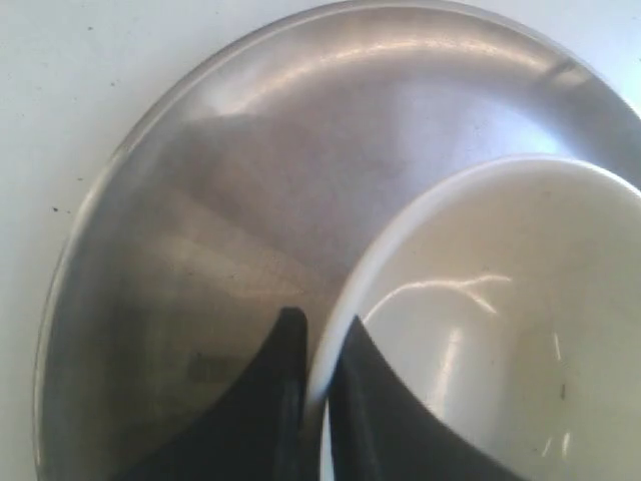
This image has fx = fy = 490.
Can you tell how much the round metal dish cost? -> No, I can't tell its price from the photo.
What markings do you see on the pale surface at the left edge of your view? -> A few small dark specks
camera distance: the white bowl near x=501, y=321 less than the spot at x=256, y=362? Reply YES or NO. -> NO
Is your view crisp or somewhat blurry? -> It's somewhat blurry, with soft edges and little fine detail.
